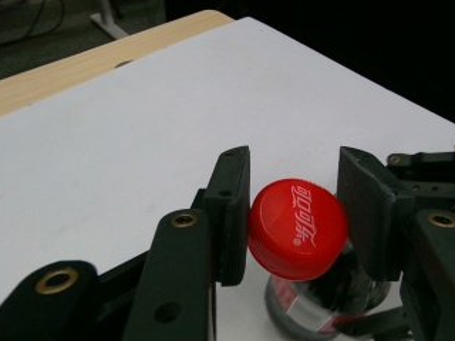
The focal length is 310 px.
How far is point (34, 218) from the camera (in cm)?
27.9
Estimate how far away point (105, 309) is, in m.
0.065
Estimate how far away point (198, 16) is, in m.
0.579
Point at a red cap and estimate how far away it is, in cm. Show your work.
Pixel: (296, 229)
Opposite edges: (297, 179), (297, 279)
Apparent size = 279 - 179 = 100 px
True size: about 3.0 cm
Distance = focal length * true size / apparent size = 310 * 3.0 / 100 = 9.3 cm
